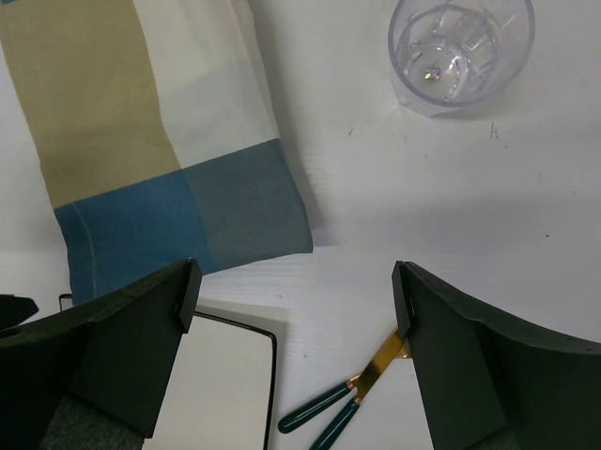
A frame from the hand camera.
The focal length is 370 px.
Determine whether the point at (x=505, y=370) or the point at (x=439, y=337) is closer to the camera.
The point at (x=505, y=370)
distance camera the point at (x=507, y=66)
29.1 centimeters
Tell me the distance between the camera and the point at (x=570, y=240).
30.5 centimeters
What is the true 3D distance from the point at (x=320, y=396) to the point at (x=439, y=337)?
27.8 centimeters
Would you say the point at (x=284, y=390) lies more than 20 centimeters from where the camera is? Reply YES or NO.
YES
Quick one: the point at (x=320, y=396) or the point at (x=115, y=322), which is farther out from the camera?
The point at (x=320, y=396)
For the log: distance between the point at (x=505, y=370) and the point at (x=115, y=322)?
8.9 centimeters
